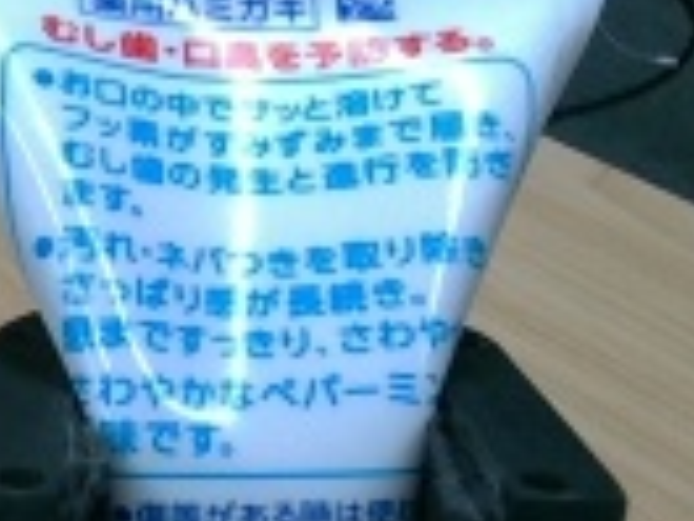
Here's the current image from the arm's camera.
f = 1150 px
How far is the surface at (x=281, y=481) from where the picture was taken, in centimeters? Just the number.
8.4
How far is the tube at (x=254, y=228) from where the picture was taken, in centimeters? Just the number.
8.4
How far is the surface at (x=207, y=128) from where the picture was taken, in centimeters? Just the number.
8.4
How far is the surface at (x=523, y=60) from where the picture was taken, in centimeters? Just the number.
8.9
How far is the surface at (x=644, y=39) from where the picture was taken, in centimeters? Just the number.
167.1
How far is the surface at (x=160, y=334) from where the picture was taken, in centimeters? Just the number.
8.4
